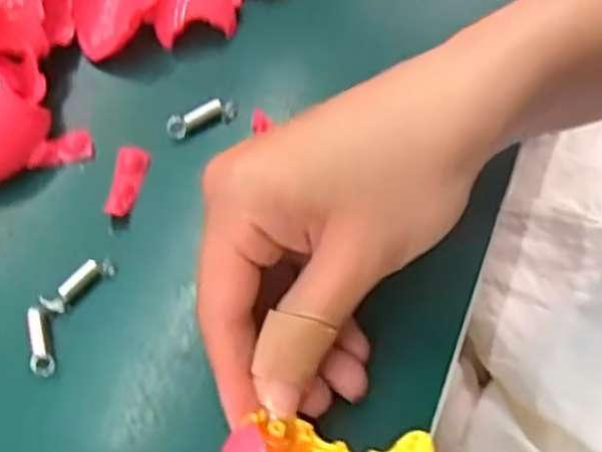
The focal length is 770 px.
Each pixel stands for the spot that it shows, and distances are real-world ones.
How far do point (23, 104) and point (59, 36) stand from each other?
41mm

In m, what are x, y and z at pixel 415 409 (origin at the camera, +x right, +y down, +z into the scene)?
(0.041, 0.065, 0.271)

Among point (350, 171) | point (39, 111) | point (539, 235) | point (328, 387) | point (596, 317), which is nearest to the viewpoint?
point (350, 171)

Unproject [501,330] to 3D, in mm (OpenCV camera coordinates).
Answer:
(96, 50, 368)

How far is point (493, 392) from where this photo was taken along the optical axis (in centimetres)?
36.9

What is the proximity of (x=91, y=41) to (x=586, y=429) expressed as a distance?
0.848 feet

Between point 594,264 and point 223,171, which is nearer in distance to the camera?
point 223,171

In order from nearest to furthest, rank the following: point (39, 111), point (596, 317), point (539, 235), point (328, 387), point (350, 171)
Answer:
point (350, 171) → point (328, 387) → point (39, 111) → point (596, 317) → point (539, 235)

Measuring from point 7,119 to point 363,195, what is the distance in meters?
0.14

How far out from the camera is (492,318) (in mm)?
372

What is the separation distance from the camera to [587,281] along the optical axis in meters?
0.38

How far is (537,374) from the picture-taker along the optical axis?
1.146 ft

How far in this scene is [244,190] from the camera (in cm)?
21.3

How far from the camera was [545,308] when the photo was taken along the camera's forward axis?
14.72 inches

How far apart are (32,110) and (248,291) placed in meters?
0.11

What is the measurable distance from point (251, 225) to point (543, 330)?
0.20m

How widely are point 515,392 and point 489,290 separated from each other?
51 millimetres

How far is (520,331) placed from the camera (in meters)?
0.37

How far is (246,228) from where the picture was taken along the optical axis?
0.21m

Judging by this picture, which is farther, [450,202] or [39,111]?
[39,111]

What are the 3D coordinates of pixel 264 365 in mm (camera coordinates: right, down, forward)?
(-11, 40, 225)

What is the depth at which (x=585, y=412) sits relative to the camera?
32.7 centimetres

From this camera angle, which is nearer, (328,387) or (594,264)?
(328,387)
